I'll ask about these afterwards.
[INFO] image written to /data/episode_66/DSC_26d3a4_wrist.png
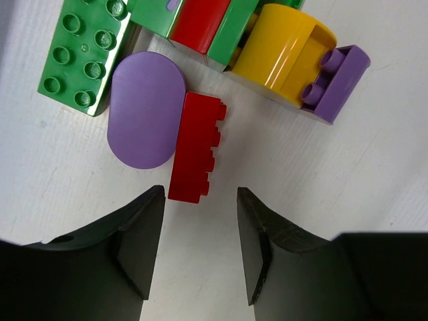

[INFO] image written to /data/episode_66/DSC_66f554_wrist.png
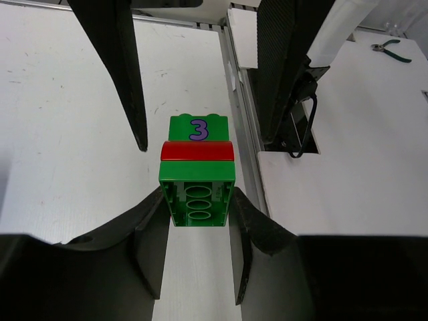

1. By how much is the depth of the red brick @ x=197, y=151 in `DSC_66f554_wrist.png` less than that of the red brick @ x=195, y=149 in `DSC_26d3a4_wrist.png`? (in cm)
3.2 cm
